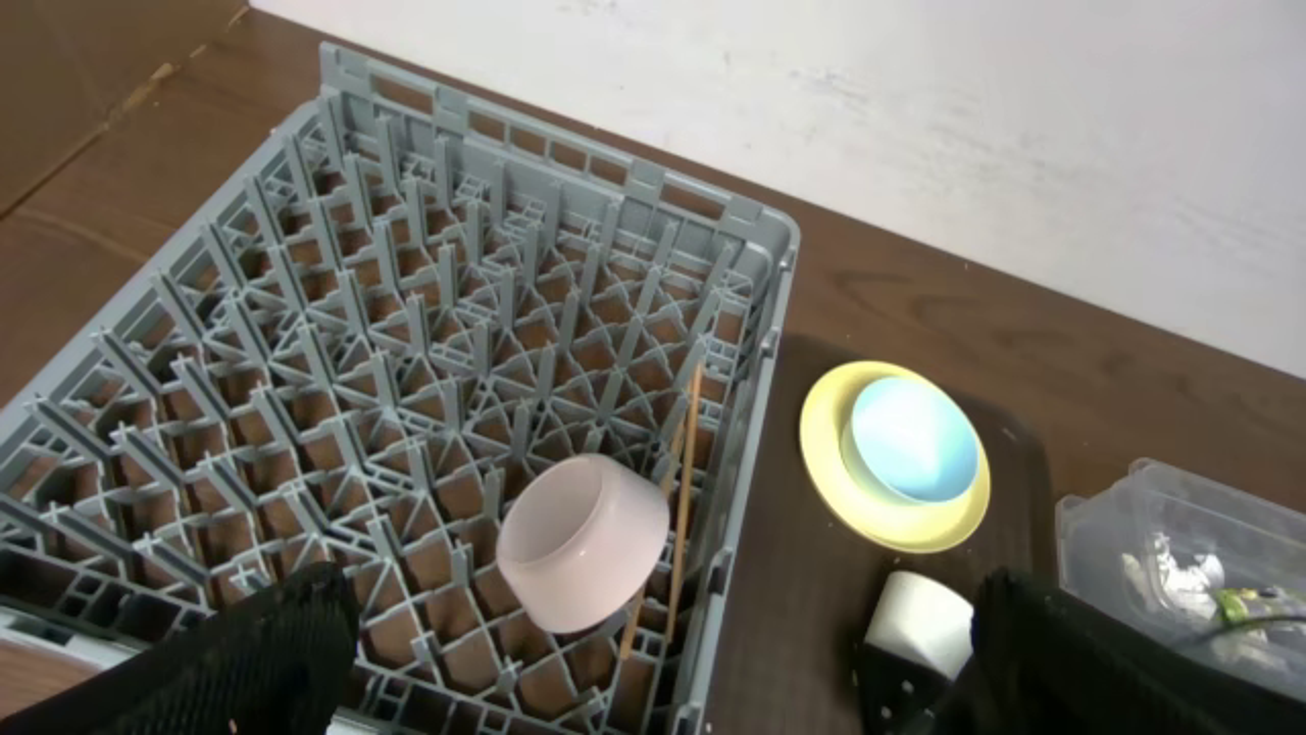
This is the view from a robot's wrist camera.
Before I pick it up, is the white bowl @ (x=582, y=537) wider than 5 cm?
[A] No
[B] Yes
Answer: B
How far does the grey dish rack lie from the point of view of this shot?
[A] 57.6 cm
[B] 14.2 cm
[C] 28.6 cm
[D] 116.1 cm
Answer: A
